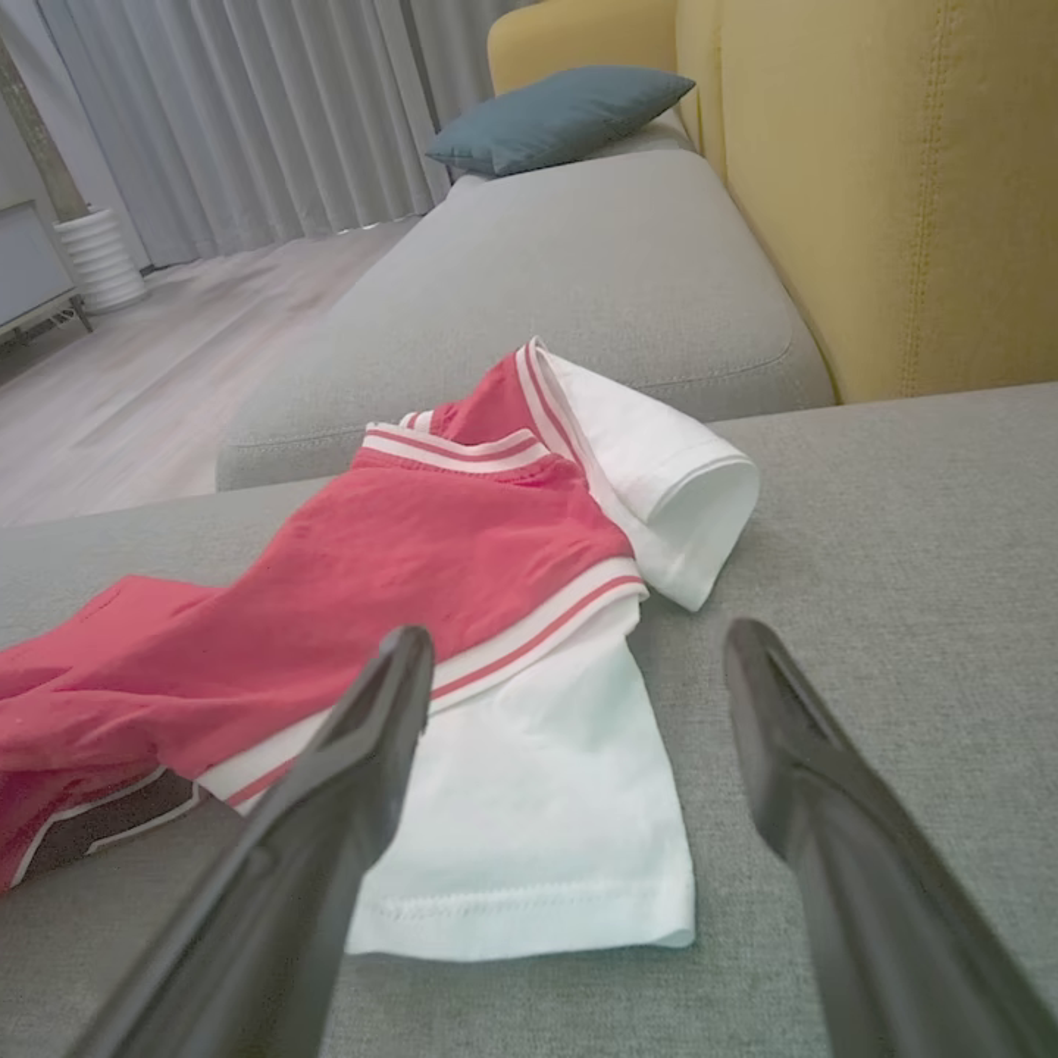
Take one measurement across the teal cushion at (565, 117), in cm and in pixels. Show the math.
Actual span ≈ 53.0 cm
Opposite edges: (445, 165), (674, 75)
Apparent span = √((674 - 445)² + (165 - 75)²) = 246 px
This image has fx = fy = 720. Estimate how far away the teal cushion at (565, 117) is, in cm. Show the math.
Distance = focal length × actual span / apparent span = 720 × 53.0 / 246 = 155.1 cm
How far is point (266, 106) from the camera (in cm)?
327.9
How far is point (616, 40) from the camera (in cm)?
231.5
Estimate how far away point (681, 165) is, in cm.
123.3
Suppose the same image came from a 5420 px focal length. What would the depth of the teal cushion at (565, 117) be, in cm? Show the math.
Distance = focal length × actual span / apparent span = 5420 × 53.0 / 246 = 1167.7 cm
